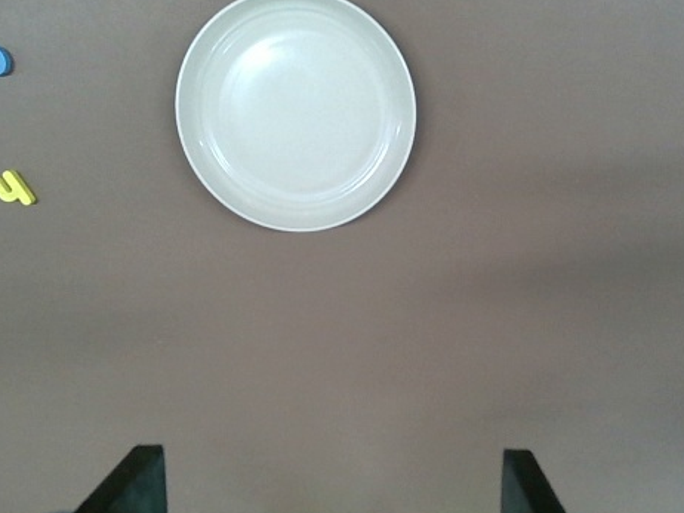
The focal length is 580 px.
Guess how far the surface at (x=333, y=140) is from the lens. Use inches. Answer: 19.8
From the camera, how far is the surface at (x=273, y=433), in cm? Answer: 61.0
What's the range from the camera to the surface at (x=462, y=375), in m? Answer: 0.581
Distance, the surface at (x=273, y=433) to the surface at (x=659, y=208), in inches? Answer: 17.6
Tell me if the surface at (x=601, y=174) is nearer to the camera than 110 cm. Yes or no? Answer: Yes.
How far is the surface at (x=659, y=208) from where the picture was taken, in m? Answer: 0.517
